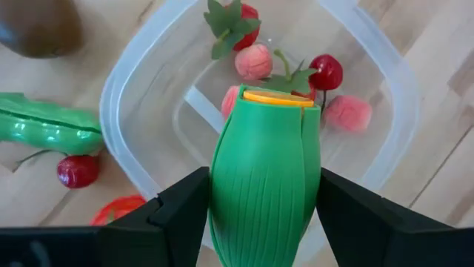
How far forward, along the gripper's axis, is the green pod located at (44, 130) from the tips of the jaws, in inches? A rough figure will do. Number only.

2

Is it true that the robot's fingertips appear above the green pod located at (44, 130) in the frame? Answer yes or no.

no

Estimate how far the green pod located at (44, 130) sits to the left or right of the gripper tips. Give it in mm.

134 left

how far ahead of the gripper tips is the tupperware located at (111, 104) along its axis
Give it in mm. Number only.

37

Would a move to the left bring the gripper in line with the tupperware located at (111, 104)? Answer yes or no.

yes

